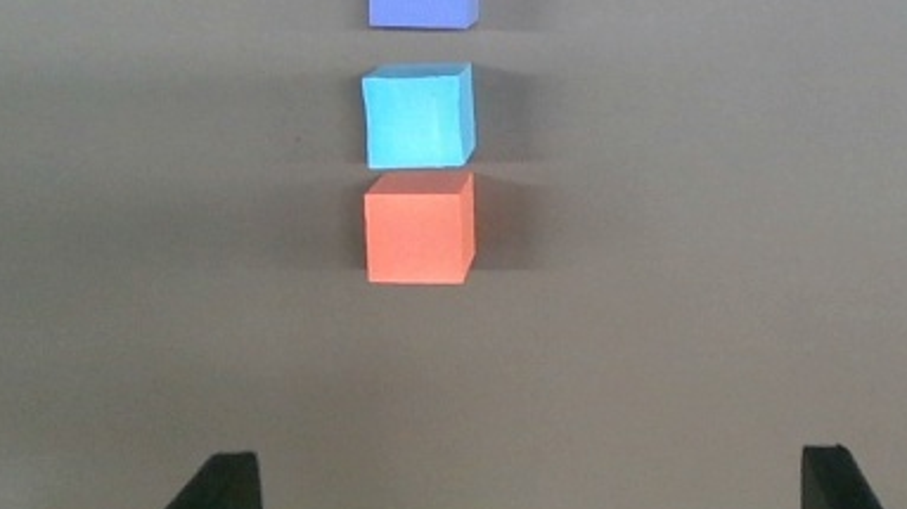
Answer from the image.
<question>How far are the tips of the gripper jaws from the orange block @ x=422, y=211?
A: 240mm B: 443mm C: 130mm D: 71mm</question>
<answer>B</answer>
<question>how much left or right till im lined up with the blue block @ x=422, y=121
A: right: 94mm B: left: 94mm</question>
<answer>B</answer>
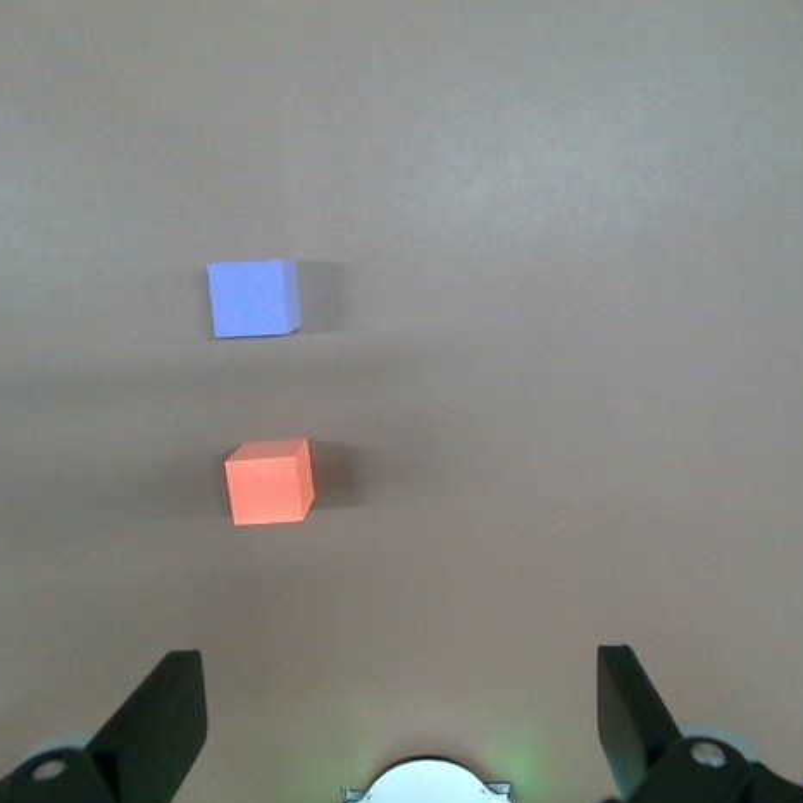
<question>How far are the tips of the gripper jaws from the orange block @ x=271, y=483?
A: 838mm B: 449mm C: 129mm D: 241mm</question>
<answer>B</answer>
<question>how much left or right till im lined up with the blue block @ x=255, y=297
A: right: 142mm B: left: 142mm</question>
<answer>B</answer>
